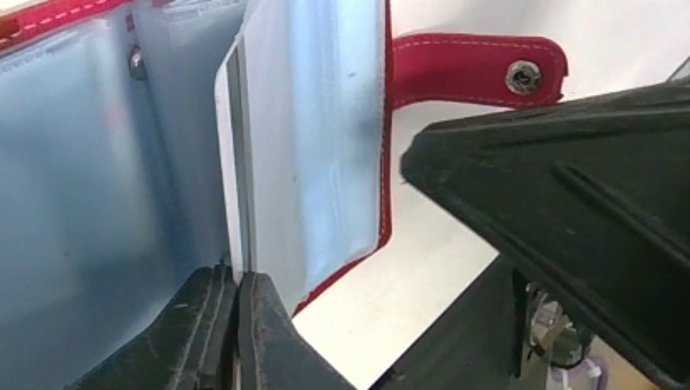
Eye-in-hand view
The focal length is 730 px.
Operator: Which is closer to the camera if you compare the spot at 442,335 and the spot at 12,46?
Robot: The spot at 12,46.
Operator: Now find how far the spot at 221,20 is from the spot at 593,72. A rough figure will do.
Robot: ~25 centimetres.
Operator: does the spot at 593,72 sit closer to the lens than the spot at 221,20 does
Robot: Nope.
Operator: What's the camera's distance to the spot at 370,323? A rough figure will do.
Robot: ~25 centimetres.
